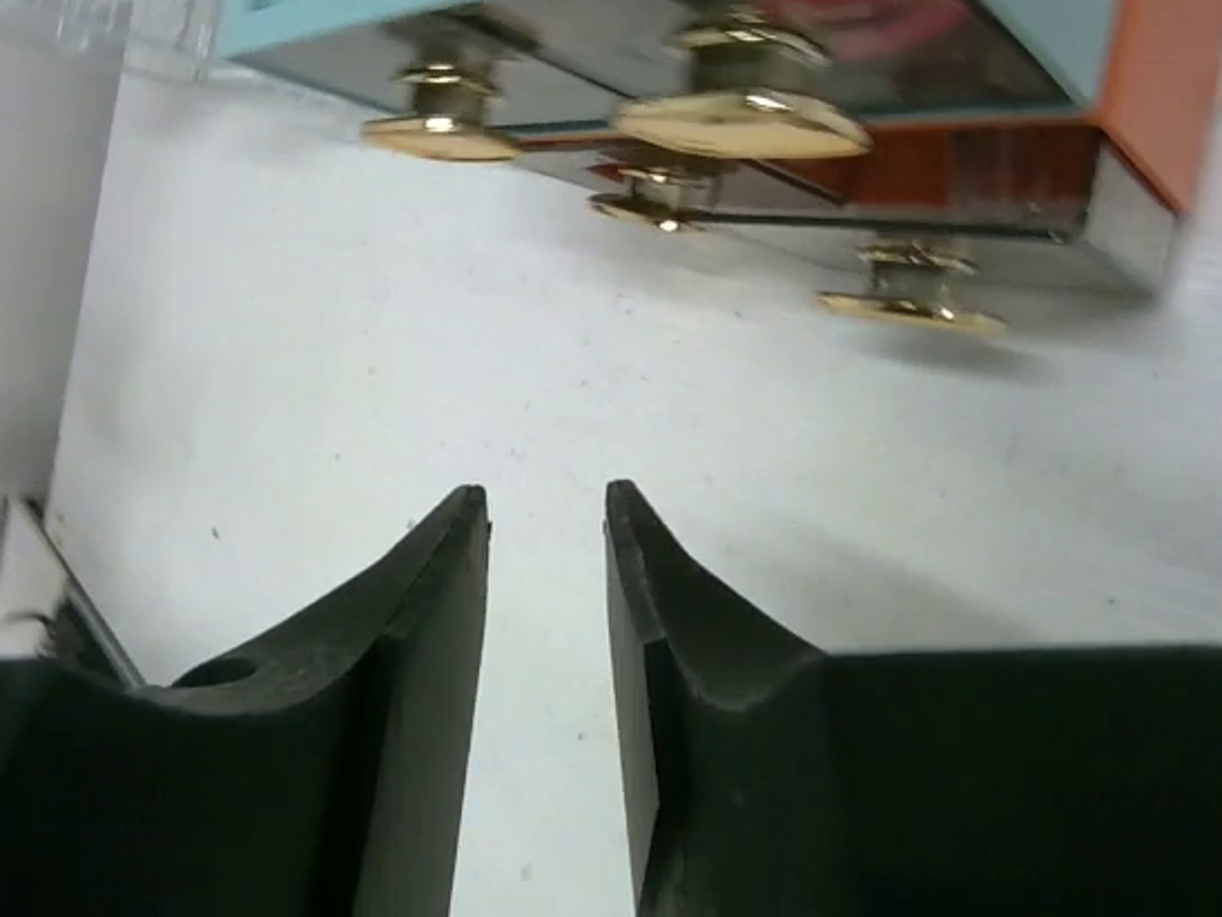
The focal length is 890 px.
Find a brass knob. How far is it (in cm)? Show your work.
Location: (913, 271)
Edges: (910, 325), (921, 238)
Size in the image = sqrt((921 - 910)**2 + (325 - 238)**2) = 88 px
Real size ~ 2.0 cm
Depth = focal length * real size / size in the image = 890 * 2.0 / 88 = 20.2 cm
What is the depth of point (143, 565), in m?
0.599
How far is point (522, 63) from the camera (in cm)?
16.4
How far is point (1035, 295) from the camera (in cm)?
20.9
